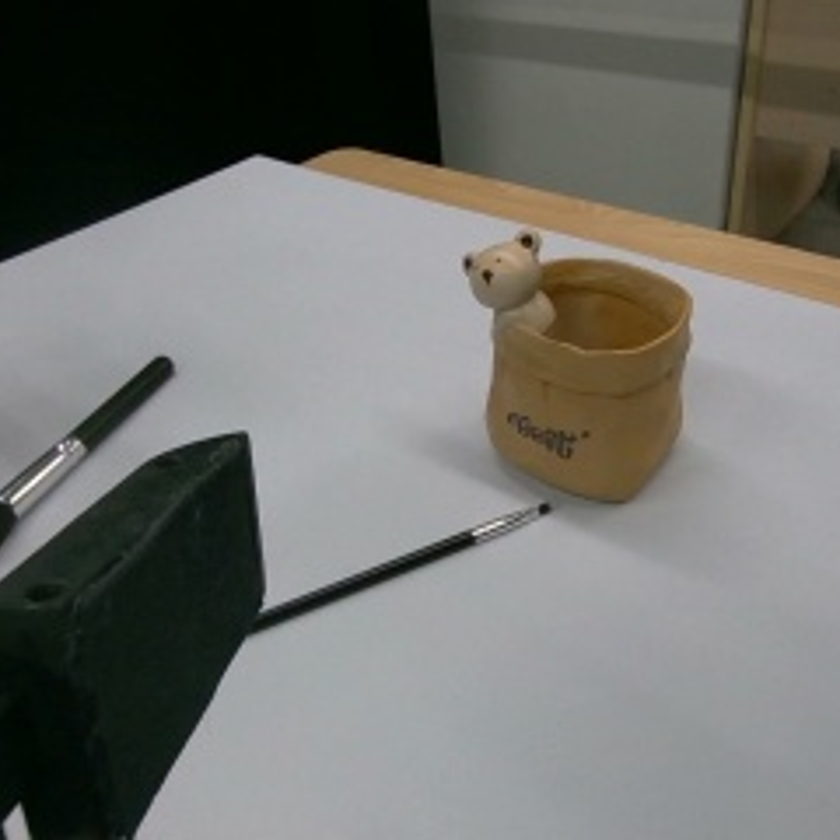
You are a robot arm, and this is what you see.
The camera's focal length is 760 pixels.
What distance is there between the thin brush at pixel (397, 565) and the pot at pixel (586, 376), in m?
0.103 m.
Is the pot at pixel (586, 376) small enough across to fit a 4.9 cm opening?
No.
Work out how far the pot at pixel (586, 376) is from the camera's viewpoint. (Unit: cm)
27.6 cm.
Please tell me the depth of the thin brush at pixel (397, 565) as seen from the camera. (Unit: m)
0.294 m.
